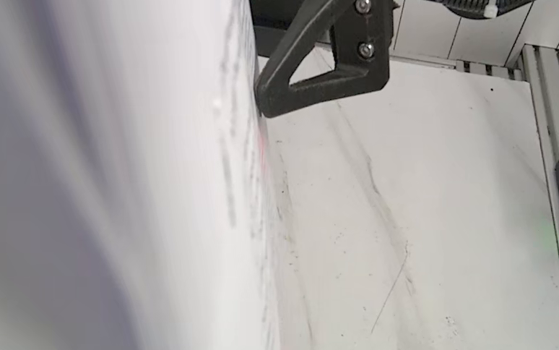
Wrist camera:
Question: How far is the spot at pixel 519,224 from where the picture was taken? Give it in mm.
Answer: 504 mm

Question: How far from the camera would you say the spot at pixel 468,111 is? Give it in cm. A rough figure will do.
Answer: 60 cm

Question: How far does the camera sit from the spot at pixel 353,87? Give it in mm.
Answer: 217 mm

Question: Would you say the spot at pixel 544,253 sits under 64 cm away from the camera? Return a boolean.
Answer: true

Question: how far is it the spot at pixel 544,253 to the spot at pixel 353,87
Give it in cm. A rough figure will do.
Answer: 36 cm

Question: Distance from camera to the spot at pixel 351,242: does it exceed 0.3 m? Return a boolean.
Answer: true

